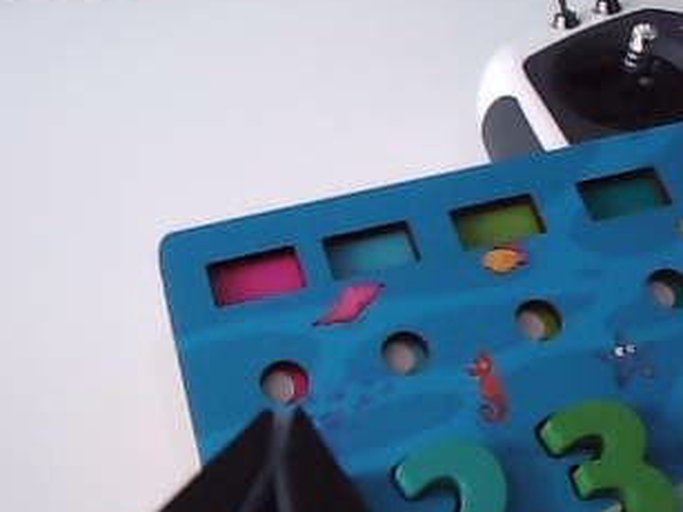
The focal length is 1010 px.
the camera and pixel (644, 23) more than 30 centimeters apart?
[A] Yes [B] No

A

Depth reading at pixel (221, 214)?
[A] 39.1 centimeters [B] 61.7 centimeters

A

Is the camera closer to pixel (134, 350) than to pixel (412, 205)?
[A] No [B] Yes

A

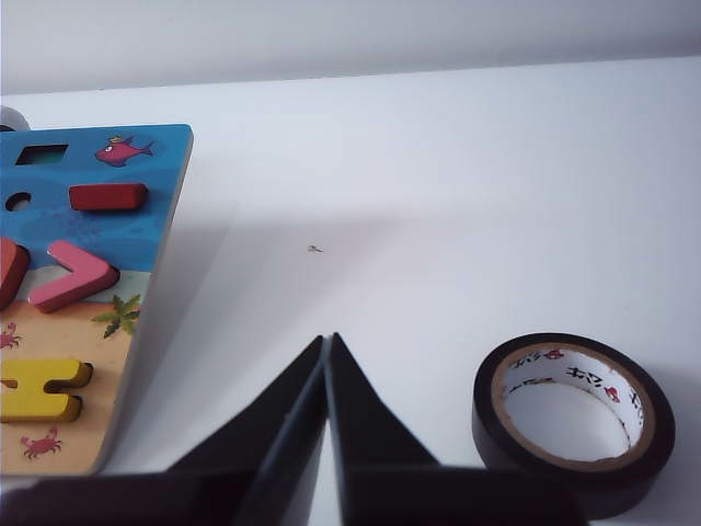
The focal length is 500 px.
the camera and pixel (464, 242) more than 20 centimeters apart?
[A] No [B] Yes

B

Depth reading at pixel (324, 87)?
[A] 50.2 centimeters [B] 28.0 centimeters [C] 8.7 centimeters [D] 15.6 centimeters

A

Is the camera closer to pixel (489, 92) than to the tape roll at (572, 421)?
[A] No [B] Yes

A

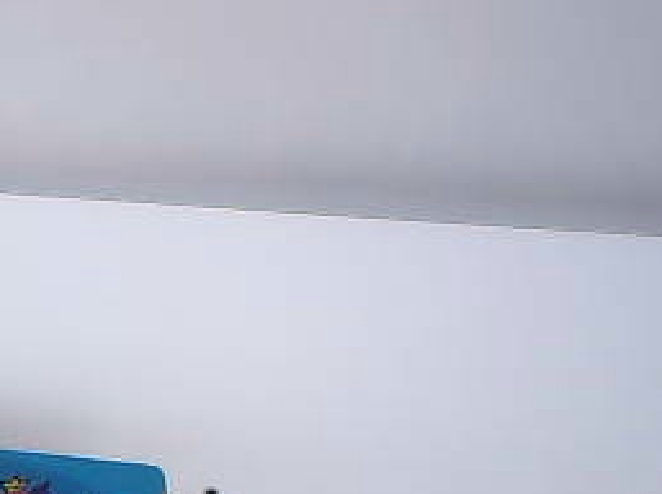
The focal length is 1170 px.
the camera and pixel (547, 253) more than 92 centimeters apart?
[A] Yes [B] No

B

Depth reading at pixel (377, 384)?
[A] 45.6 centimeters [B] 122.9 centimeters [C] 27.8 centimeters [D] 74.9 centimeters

A

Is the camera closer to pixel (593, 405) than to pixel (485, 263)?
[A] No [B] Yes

B

